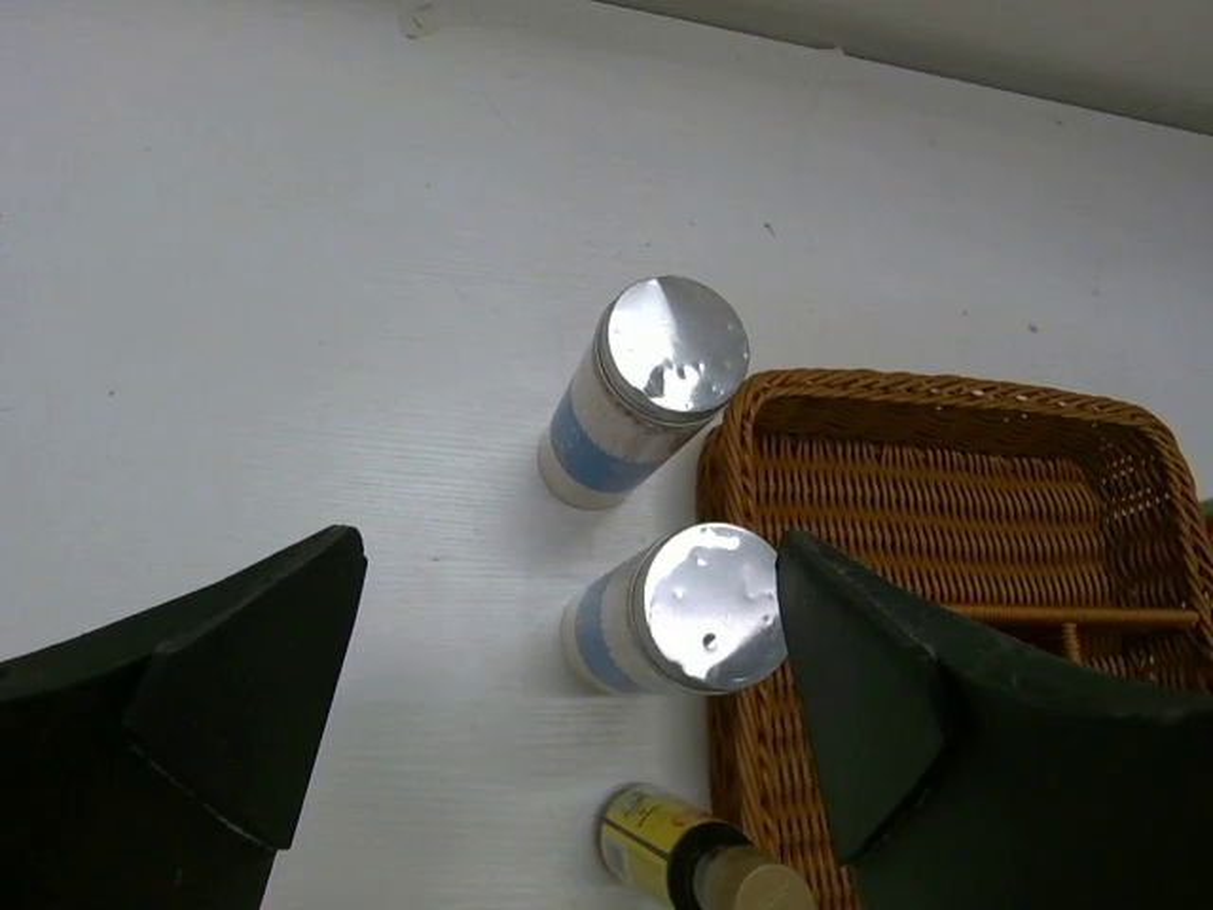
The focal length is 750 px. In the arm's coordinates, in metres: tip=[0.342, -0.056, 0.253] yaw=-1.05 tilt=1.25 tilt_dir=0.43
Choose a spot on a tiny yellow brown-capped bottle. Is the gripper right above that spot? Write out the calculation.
Tiny yellow brown-capped bottle: at (664, 844)
Going straight down, the gripper lands at: (460, 659)
Gap right in the picture ~ 0.074 m
Gap up in the picture ~ -0.075 m
Picture right, in the arm's axes = (cos(yaw), sin(yaw)) = (cos(-1.05), sin(-1.05)) = (0.498, -0.867)
Picture up, in the arm's axes = (-sin(yaw), cos(yaw)) = (0.867, 0.498)
Move = gap right * picture right + gap up * picture up = 0.074 * (0.498, -0.867) + (-0.075) * (0.867, 0.498) = (-0.028, -0.102) m
Goal = tip + move = (0.342, -0.056) + (-0.028, -0.102) = (0.314, -0.158) m
Length of the move = sqrt((-0.028)**2 + (-0.102)**2) = 0.106 m
Lined up (within 0.02 m)? 0.106 >= 0.02, so no
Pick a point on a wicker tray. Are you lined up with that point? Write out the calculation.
Wicker tray: at (1037, 510)
Going straight down, the gripper lands at: (460, 659)
Gap right in the picture ~ 0.354 m
Gap up in the picture ~ 0.098 m
Picture right, in the arm's axes = (cos(yaw), sin(yaw)) = (cos(-1.05), sin(-1.05)) = (0.498, -0.867)
Picture up, in the arm's axes = (-sin(yaw), cos(yaw)) = (0.867, 0.498)
Move = gap right * picture right + gap up * picture up = 0.354 * (0.498, -0.867) + 0.098 * (0.867, 0.498) = (0.261, -0.258) m
Goal = tip + move = (0.342, -0.056) + (0.261, -0.258) = (0.603, -0.314) m
Length of the move = sqrt(0.261**2 + (-0.258)**2) = 0.367 m
Lined up (within 0.02 m)? 0.367 >= 0.02, so no
